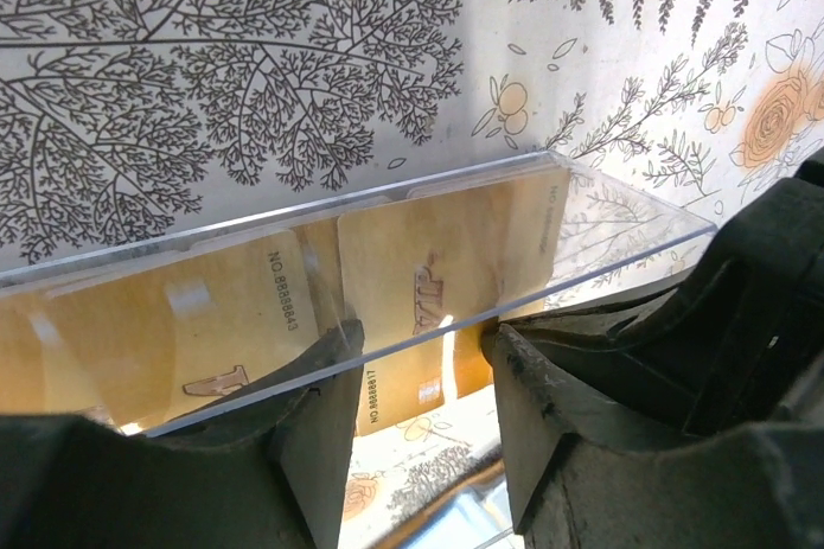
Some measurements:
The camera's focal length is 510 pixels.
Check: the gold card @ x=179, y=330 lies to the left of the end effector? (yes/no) yes
